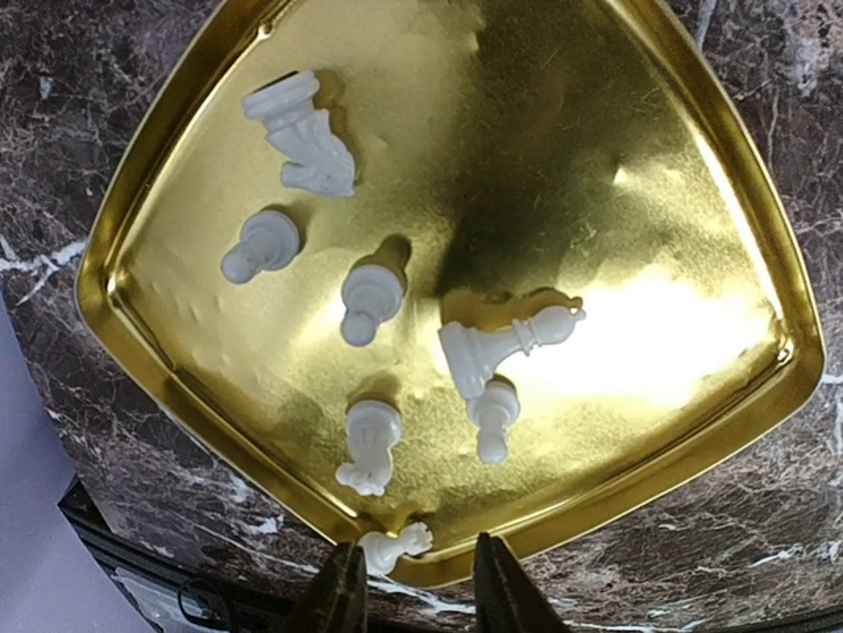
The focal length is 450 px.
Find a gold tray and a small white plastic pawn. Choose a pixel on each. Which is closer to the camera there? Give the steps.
Gold tray: at (551, 144), depth ≈ 9.3 cm
Small white plastic pawn: at (495, 409), depth ≈ 11.9 cm
Comparison: 9.3 < 11.9
Answer: gold tray
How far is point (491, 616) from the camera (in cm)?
7.2
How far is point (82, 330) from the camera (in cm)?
14.8
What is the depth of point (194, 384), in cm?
14.5
